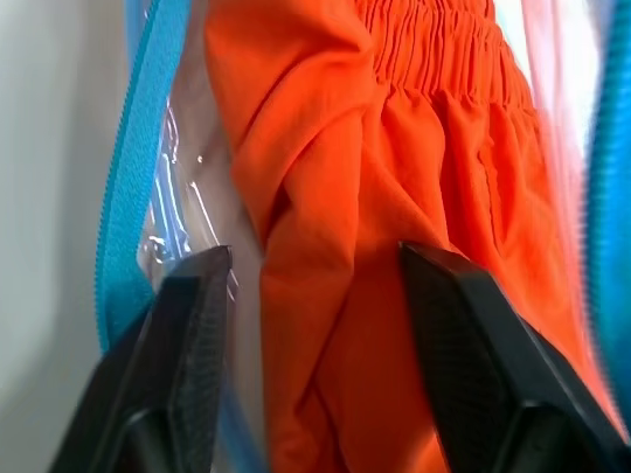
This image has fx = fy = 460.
1. I'm trying to tell which is farther from the camera, point (466, 39) or point (365, 423).
point (466, 39)
2. I'm trying to tell which is farther from the camera, point (124, 343) or point (330, 109).
point (330, 109)
3. I'm trying to tell which is farther from the camera, point (444, 54) or point (312, 175).
point (444, 54)
4. distance point (312, 175) and point (124, 343)
Use cm.
4.9 cm
